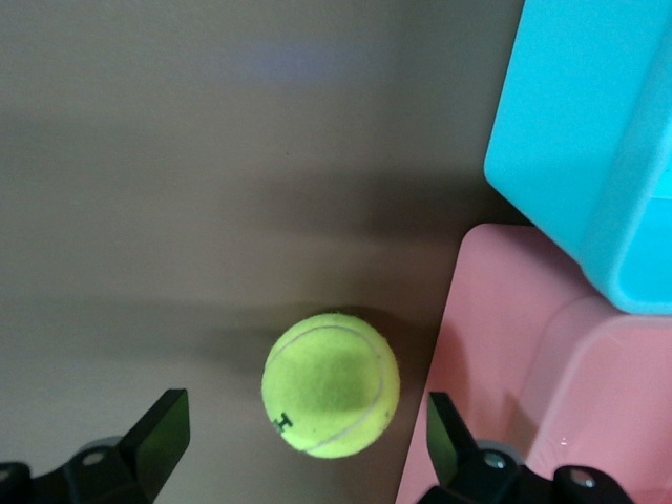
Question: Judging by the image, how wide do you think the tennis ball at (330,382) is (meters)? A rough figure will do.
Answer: 0.06 m.

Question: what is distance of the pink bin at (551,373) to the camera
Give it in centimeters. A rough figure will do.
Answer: 12 cm.

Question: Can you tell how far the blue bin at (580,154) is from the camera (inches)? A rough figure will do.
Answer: 5 in.

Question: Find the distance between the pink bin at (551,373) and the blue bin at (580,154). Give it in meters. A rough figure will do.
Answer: 0.07 m.

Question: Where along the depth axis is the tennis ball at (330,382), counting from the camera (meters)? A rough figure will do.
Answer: 0.17 m.

